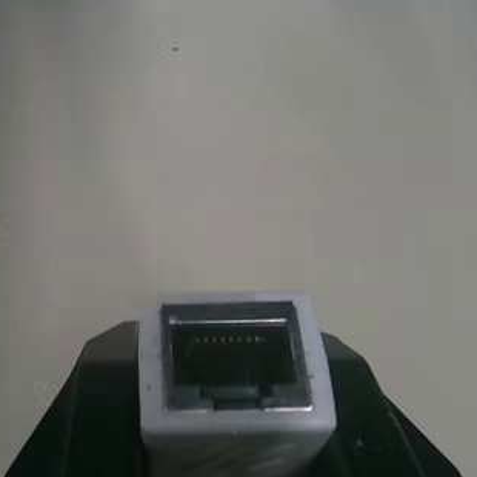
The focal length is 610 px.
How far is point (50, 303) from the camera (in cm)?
11.0
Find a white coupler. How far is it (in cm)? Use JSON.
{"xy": [236, 380], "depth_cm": 7.0}
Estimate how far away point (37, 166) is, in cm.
12.8
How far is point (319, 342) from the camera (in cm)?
7.2
